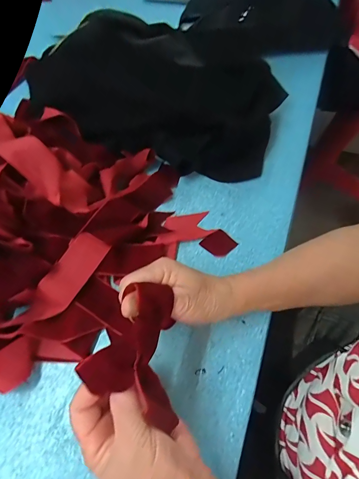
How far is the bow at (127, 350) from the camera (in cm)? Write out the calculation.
Edge pixels: (166, 285), (167, 434)
Physical size ≈ 11.9 cm
Size in the image = √((167 - 166)² + (434 - 285)²) = 149 px
Focal length ≈ 300 px
Distance from the camera = focal length · physical size / size in the image = 300 · 11.9 / 149 = 24.0 cm
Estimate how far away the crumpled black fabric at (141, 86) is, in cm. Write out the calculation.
Edge pixels: (28, 68), (265, 153)
Physical size ≈ 35.6 cm
Size in the image = √((265 - 28)² + (153 - 68)²) = 252 px
Distance from the camera = focal length · physical size / size in the image = 300 · 35.6 / 252 = 42.4 cm
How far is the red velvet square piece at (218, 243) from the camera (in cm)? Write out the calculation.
Edge pixels: (208, 234), (228, 253)
Physical size ≈ 3.5 cm
Size in the image = √((228 - 208)² + (253 - 234)²) = 28 px
Distance from the camera = focal length · physical size / size in the image = 300 · 3.5 / 28 = 37.5 cm
